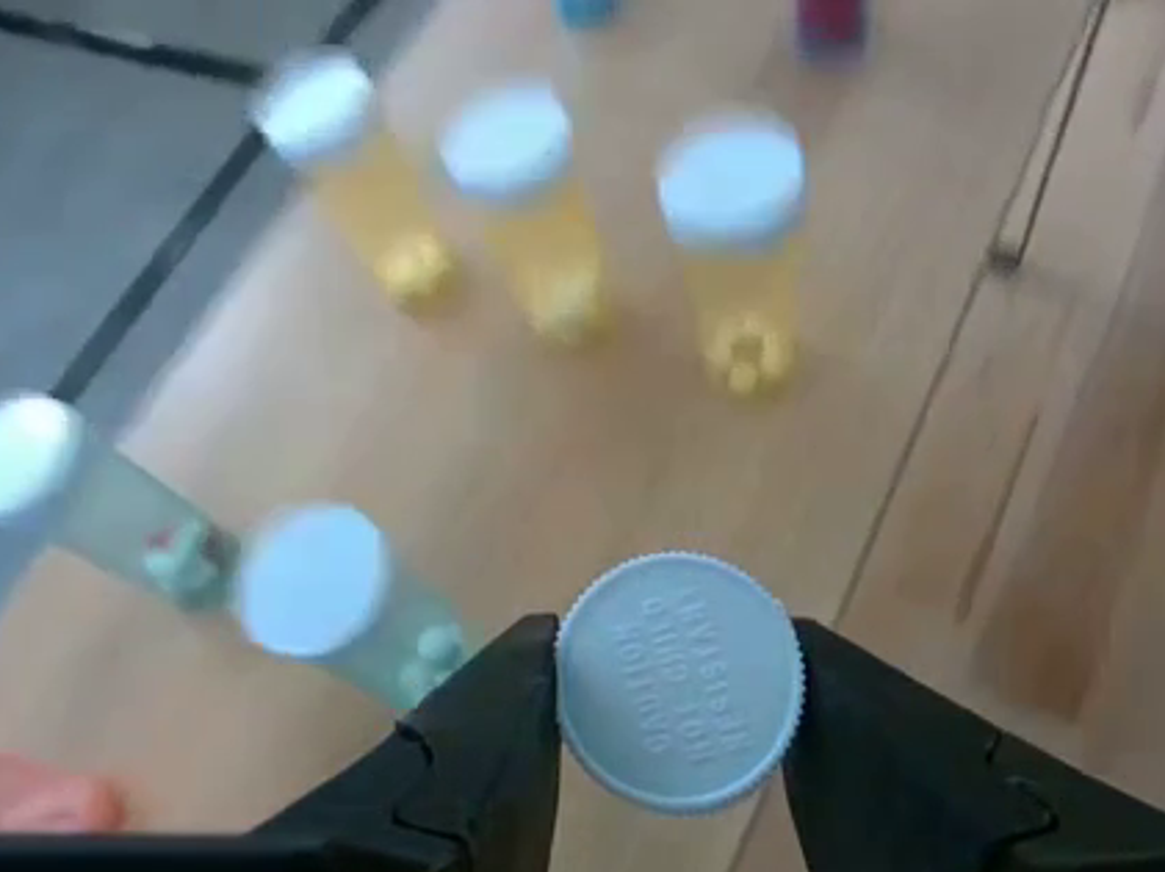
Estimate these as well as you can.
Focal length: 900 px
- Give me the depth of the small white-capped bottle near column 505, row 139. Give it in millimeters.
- 178 mm
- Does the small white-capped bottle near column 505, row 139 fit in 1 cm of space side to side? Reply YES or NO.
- NO
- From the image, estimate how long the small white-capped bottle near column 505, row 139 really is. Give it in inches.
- 2.4 in
